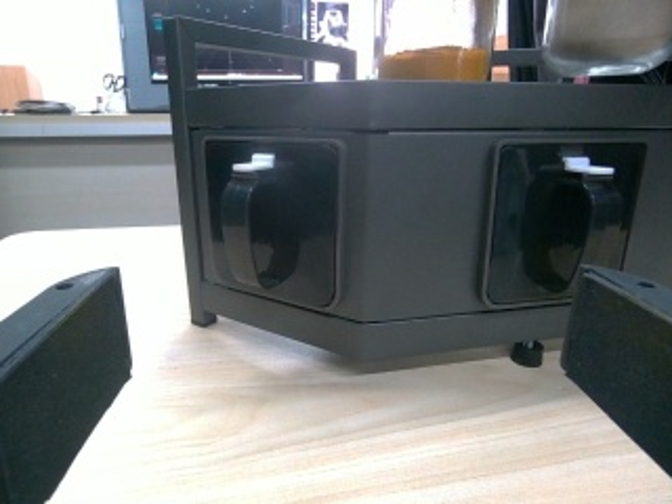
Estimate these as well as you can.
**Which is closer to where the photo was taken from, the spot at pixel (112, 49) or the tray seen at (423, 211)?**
tray seen at (423, 211)

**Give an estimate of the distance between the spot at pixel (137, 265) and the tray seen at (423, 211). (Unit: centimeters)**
27.6

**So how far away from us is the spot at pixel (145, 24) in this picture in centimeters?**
167.2

